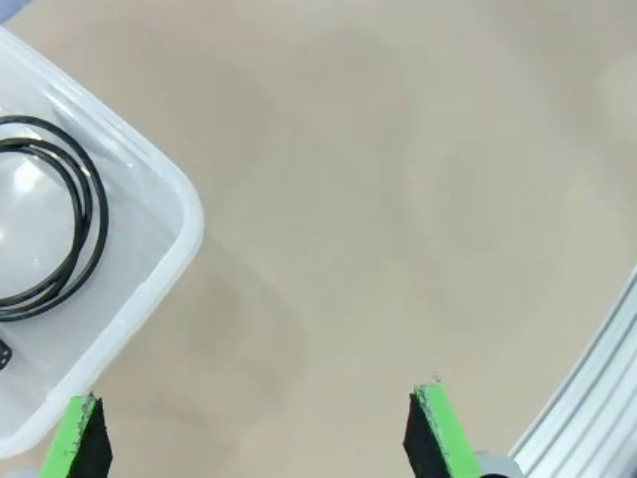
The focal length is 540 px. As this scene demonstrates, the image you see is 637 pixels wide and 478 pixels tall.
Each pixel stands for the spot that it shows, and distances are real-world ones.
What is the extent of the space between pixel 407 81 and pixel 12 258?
1.189ft

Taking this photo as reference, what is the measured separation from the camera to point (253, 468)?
1.197 feet

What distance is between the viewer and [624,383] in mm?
571

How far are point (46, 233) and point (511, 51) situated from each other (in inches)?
17.76

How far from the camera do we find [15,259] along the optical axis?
37.2cm

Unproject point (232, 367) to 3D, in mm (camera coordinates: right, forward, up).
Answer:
(-61, 383, -93)

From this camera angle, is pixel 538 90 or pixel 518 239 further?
pixel 538 90

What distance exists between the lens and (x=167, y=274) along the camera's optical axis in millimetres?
290

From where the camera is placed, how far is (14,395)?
1.135 ft

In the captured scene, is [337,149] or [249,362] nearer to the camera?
[249,362]

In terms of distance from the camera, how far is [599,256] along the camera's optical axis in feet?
1.456

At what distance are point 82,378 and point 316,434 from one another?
0.182m

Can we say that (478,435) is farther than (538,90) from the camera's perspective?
No

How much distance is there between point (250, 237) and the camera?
0.410 metres

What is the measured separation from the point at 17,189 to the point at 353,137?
0.279 meters

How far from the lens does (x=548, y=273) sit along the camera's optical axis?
1.420ft

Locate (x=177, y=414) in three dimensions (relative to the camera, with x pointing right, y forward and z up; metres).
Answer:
(-0.100, 0.368, -0.127)
